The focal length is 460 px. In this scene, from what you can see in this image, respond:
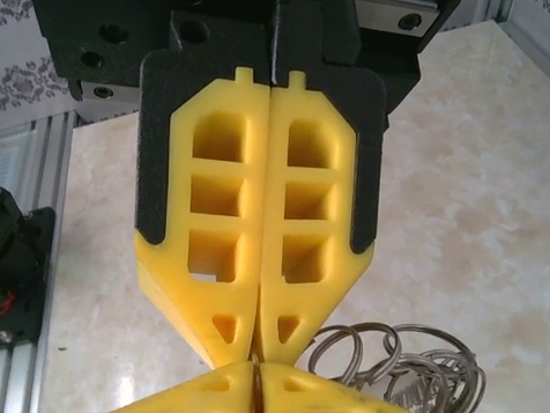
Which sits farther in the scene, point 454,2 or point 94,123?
point 94,123

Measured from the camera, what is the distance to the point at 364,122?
100 millimetres

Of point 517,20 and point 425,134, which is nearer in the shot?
point 425,134

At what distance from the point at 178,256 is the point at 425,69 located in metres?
0.687

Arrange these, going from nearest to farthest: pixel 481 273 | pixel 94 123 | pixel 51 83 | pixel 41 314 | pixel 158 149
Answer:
pixel 158 149 → pixel 481 273 → pixel 41 314 → pixel 51 83 → pixel 94 123

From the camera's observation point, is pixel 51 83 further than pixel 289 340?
Yes

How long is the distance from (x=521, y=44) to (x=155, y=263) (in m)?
0.783

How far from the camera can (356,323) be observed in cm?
46.9

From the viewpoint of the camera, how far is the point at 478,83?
659 millimetres

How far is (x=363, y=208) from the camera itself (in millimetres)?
99

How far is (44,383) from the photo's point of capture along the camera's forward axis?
18.70 inches

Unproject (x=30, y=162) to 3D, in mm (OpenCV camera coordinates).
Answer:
(-386, -69, 700)

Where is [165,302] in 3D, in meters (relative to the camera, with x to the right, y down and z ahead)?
(-0.023, 0.020, 0.094)

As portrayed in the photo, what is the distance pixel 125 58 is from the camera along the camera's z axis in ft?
0.382

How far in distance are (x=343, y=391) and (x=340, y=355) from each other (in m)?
0.397

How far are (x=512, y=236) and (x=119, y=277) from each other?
45.4cm

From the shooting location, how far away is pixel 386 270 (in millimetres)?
501

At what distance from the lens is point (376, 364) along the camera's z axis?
0.439 meters

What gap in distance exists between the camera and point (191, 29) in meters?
0.098

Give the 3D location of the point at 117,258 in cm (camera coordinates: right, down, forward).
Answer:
(-19.9, 6.6, 56.4)

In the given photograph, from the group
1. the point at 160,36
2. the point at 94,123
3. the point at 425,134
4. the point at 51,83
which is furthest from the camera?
the point at 94,123

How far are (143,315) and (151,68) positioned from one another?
1.519 feet
